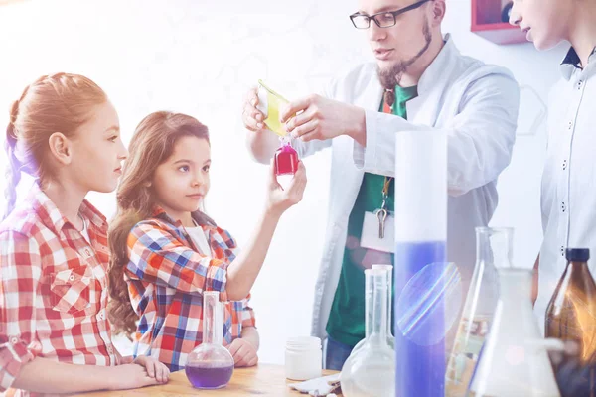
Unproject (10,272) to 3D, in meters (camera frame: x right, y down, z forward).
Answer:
(-0.50, 0.13, 1.07)

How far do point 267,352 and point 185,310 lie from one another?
0.66m

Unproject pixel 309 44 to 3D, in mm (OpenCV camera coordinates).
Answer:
(37, -500, 1984)

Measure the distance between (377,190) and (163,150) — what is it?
1.88 feet

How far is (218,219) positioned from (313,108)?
1.14 metres

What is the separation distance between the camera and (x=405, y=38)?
5.04 feet

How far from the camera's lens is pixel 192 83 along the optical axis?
2182mm

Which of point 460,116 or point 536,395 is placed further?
point 460,116

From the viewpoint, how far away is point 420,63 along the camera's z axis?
1.58 meters

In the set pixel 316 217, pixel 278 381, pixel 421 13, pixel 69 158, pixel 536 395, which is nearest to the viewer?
pixel 536 395

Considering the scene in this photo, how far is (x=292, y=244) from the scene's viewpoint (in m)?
2.00

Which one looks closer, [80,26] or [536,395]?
[536,395]

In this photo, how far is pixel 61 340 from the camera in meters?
1.15

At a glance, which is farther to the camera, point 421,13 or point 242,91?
point 242,91

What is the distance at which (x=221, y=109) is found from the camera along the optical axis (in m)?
2.15

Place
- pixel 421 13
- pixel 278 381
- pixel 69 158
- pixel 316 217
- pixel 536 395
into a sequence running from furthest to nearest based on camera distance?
pixel 316 217 → pixel 421 13 → pixel 69 158 → pixel 278 381 → pixel 536 395

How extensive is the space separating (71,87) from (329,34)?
89 centimetres

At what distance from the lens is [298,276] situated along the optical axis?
199 cm

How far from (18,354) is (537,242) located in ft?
4.24

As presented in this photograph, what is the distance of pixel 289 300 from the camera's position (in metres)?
2.00

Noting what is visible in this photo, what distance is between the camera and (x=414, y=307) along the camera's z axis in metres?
0.66

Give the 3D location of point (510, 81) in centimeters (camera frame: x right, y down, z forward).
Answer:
(50, -27, 144)

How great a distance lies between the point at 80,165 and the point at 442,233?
91 centimetres
